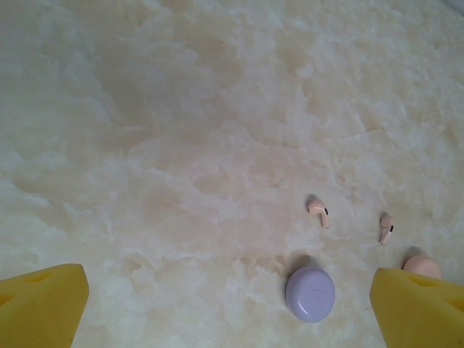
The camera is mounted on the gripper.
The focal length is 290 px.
Question: Not the length, the width: how wide is the closed purple case at x=310, y=292?
[A] 4.8 centimetres
[B] 39.9 centimetres
[C] 9.8 centimetres
[D] 19.7 centimetres
Answer: A

Question: how far away is the closed purple case at x=310, y=292 from the camera in this shot
[A] 11.9 centimetres
[B] 25.4 centimetres
[C] 5.6 centimetres
[D] 54.4 centimetres
Answer: B

Question: From the closed purple case at x=310, y=292, how far is the pink case at x=420, y=266?
[A] 15.8 centimetres
[B] 7.3 centimetres
Answer: A

